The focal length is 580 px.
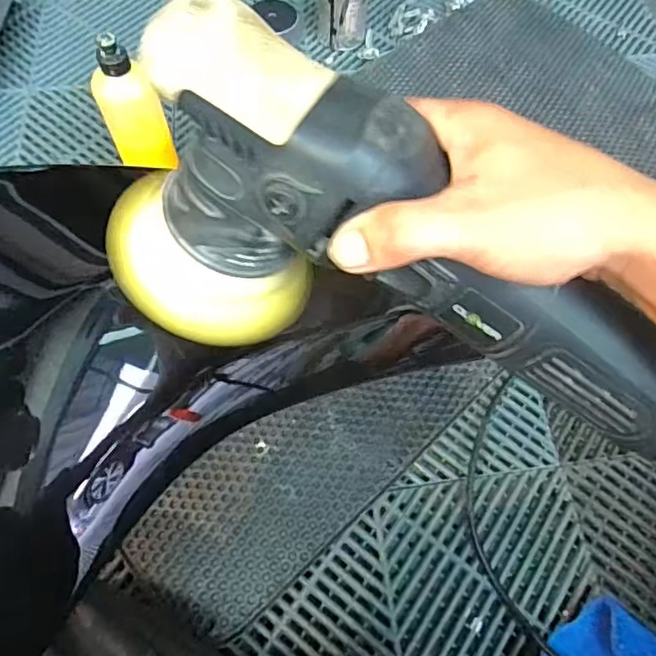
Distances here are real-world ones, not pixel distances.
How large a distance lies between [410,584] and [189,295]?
0.386 m

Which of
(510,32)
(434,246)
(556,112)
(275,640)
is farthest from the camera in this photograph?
(510,32)

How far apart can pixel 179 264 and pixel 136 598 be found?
13.95 inches

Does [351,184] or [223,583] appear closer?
[351,184]

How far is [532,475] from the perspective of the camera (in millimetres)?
600

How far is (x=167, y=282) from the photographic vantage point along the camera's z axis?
0.310 metres

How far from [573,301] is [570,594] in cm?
41.4

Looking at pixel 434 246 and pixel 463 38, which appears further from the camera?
pixel 463 38

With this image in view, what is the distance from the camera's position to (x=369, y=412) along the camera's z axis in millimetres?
610

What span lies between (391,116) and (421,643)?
48.3cm

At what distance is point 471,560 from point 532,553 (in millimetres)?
61

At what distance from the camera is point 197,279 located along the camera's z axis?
1.040 ft

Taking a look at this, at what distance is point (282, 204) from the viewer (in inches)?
9.35

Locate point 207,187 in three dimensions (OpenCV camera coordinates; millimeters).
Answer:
(-55, -64, 259)

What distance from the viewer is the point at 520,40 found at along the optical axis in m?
0.828

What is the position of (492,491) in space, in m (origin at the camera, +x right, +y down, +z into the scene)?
(0.167, 0.162, 0.592)

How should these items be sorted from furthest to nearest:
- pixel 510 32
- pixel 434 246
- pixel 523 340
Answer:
pixel 510 32
pixel 523 340
pixel 434 246

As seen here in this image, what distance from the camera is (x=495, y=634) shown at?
1.775ft

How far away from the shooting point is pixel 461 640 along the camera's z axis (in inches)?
21.31

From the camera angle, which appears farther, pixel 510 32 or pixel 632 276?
pixel 510 32

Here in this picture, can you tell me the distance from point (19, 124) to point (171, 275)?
607 millimetres

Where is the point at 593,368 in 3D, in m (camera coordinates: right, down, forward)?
(0.119, 0.018, 0.256)

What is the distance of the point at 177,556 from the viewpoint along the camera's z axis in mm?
551
